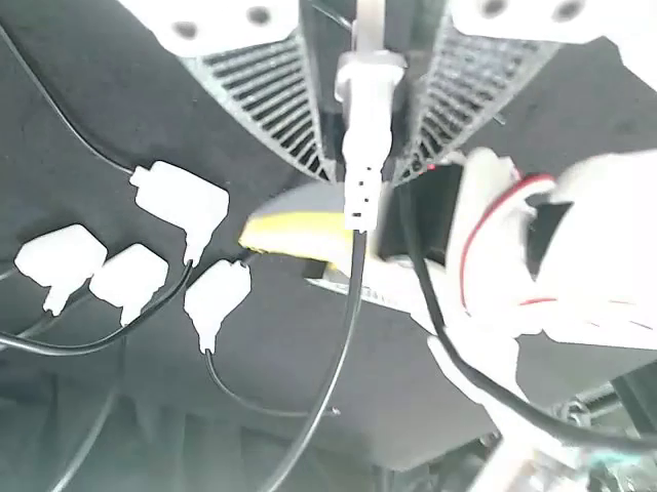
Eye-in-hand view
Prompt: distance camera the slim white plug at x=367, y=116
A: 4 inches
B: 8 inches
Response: A

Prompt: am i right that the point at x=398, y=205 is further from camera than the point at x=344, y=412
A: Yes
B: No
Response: B

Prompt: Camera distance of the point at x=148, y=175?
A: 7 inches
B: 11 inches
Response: B

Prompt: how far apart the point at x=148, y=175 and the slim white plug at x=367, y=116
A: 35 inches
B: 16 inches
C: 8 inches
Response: C

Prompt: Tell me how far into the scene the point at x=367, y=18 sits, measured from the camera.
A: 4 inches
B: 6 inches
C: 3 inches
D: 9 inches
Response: A

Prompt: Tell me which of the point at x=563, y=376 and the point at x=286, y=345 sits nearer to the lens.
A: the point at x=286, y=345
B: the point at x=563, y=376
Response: A

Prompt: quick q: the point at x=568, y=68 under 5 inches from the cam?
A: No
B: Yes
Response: A

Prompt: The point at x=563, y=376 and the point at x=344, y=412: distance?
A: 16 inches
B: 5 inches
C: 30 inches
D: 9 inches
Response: D

